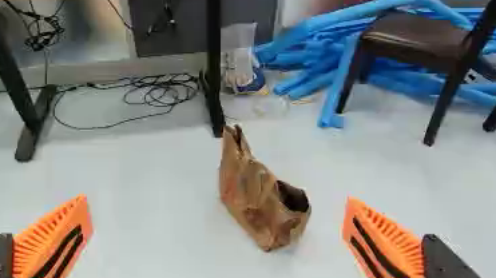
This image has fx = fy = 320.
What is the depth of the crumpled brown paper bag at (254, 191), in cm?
106.4
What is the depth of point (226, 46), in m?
1.696
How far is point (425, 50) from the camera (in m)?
1.322
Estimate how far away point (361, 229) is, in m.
0.161
